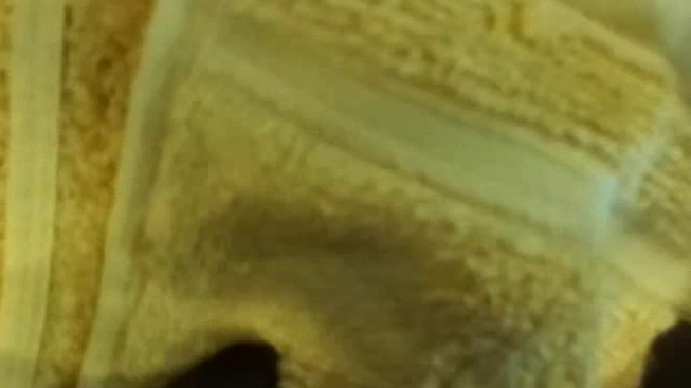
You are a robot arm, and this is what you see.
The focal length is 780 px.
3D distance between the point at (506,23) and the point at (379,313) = 5 cm
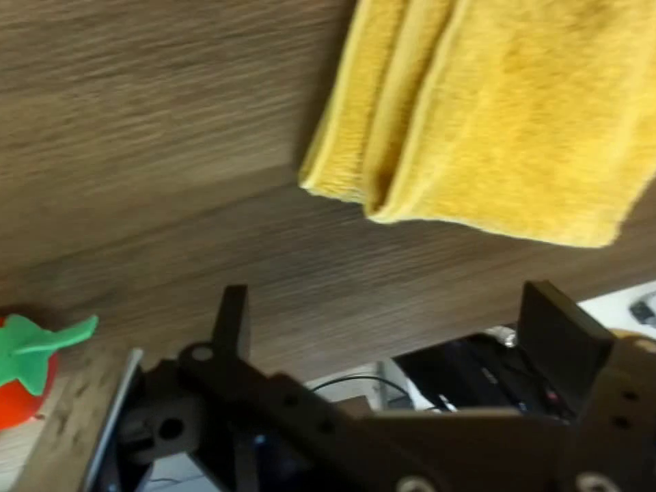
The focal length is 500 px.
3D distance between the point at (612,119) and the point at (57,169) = 24 cm
